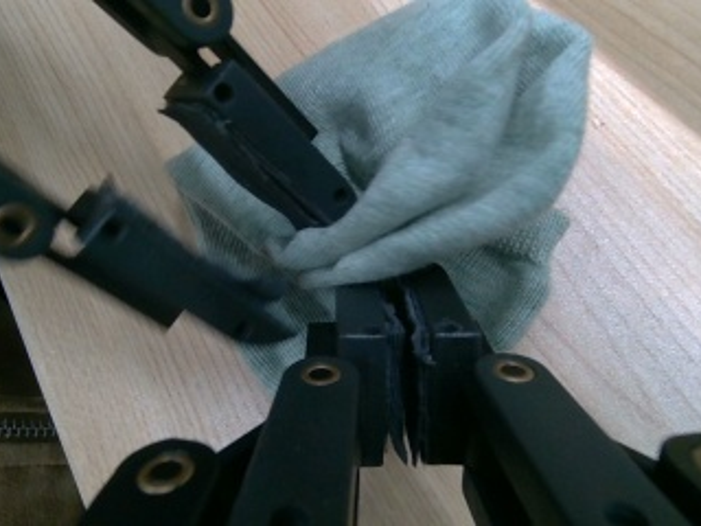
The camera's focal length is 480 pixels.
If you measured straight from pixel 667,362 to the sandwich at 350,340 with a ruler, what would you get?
The camera can't see the sandwich from here.

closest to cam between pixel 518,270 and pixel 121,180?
Pixel 518,270.

